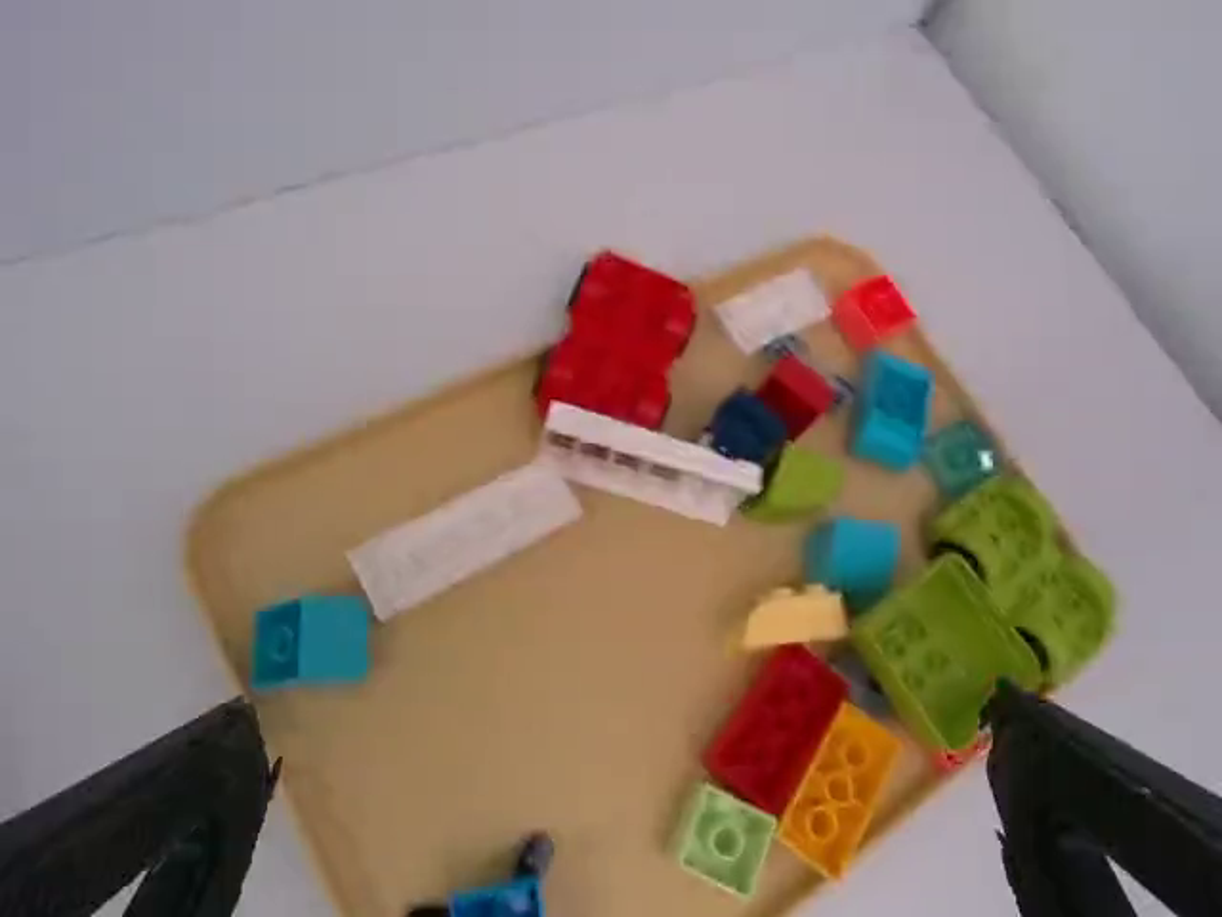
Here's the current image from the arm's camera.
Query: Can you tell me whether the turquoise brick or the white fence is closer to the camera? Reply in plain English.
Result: The turquoise brick is closest.
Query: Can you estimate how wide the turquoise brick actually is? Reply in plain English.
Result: I'd put it at 4.4 centimetres.
